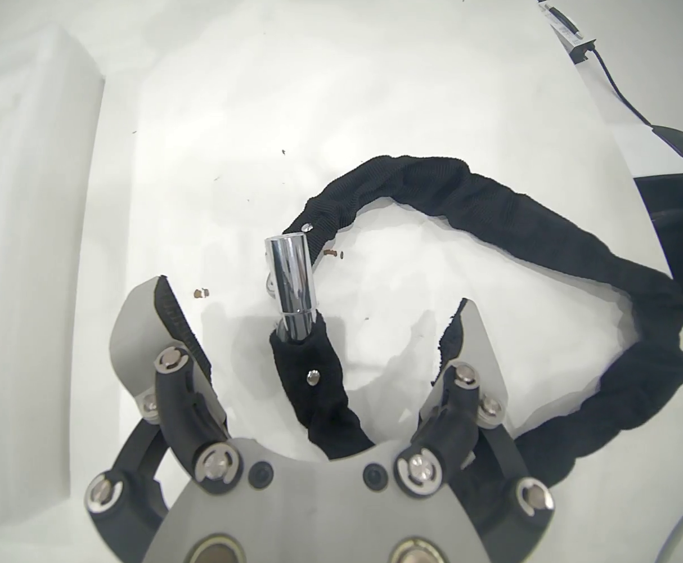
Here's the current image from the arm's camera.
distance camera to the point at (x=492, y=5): 0.215 m.
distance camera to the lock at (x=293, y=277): 0.112 m.
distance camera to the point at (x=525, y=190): 0.173 m.
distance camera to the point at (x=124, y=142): 0.174 m.
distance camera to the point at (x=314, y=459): 0.130 m.
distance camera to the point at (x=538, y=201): 0.172 m.
